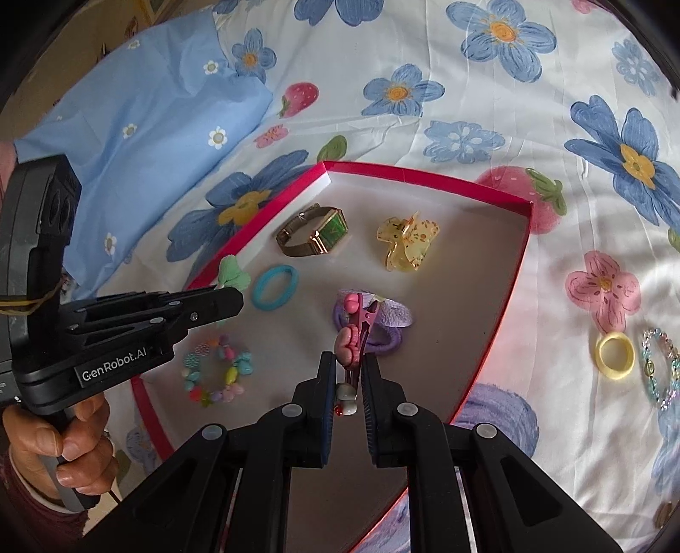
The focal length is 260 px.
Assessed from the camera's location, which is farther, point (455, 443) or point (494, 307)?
point (494, 307)

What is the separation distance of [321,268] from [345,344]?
9.3 cm

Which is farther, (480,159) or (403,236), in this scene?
(480,159)

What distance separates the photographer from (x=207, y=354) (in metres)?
0.179

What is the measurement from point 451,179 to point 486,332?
12.3 centimetres

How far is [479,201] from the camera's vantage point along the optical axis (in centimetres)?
17.9

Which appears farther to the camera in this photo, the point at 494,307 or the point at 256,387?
the point at 256,387

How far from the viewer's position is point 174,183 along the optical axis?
41.7 cm

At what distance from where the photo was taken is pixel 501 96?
10.64 inches

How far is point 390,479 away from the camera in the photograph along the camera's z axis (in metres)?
0.104

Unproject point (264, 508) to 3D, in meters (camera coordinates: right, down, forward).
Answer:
(-0.017, 0.046, 0.039)

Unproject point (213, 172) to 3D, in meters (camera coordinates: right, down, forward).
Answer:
(-0.272, -0.247, 0.453)

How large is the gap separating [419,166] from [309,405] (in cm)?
30.7

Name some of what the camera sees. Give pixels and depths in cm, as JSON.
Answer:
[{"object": "box", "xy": [425, 176], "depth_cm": 19.7}, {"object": "pink clip", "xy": [356, 337], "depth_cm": 12.0}]

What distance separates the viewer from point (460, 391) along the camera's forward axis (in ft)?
0.393

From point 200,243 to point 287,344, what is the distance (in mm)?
237

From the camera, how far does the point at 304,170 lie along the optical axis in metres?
0.334

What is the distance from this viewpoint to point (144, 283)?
0.988ft
